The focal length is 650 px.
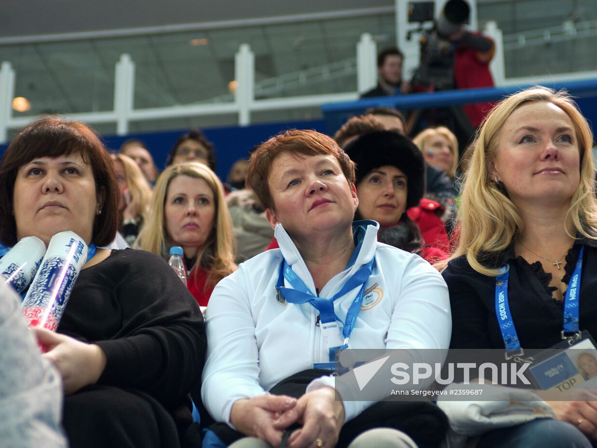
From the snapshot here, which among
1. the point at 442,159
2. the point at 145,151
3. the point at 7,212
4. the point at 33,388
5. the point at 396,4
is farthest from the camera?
the point at 396,4

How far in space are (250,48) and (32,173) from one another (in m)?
6.70

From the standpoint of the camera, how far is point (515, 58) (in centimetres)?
767

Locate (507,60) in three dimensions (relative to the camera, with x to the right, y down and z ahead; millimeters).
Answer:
(2505, -1958, 7688)

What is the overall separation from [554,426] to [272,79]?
23.9 ft

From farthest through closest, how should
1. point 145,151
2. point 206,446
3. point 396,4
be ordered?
point 396,4, point 145,151, point 206,446

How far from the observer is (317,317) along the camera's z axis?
1.80 m

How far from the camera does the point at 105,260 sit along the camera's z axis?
76.1 inches

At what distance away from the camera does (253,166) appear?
2.19m

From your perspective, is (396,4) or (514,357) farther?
(396,4)

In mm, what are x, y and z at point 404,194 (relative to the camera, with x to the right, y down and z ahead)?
(484, -134, 2944)

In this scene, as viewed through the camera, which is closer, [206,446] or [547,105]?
[206,446]

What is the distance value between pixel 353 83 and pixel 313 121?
185cm

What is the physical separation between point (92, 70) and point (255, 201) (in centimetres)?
589

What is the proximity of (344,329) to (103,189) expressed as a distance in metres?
0.96

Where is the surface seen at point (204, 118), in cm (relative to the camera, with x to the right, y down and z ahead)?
(-120, -134, 827)

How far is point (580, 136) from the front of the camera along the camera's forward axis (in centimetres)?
211

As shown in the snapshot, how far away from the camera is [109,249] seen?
2.19 metres

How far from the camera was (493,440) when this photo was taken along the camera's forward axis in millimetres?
1489

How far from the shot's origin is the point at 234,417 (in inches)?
62.0

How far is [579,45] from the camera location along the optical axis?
746cm

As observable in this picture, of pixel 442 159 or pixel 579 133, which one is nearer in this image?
pixel 579 133

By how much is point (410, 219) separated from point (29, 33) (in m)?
7.81
